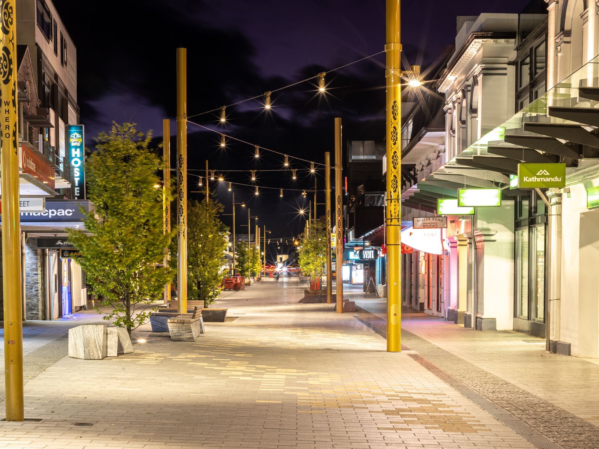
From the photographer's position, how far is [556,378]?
1173cm

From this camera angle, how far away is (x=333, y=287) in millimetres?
65553

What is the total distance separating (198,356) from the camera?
14.2 metres

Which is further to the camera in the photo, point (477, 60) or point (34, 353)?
point (477, 60)

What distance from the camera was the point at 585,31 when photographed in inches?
580

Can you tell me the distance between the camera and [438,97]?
27711 millimetres

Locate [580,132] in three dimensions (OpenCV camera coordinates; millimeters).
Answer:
(4581, -1502, 11847)

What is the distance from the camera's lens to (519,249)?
20311 millimetres

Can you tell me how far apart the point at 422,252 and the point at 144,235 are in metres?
19.0

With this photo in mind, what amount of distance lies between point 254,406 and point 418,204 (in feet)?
58.0

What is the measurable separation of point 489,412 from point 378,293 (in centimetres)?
3665

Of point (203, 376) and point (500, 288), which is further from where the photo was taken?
point (500, 288)

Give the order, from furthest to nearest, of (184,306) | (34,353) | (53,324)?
(53,324)
(184,306)
(34,353)

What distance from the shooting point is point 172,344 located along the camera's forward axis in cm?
1642

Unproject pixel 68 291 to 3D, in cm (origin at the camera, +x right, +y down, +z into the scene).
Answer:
(-943, 274, 2902)

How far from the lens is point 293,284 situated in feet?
237

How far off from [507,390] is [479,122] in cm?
1185

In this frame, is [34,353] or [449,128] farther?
[449,128]

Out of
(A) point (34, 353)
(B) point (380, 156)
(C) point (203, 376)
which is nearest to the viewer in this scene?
(C) point (203, 376)

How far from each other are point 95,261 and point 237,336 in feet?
16.0

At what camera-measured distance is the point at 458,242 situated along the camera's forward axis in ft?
79.4

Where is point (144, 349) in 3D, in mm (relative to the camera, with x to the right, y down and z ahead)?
(-3335, 2680, 15332)

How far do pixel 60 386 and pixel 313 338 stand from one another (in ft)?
29.6
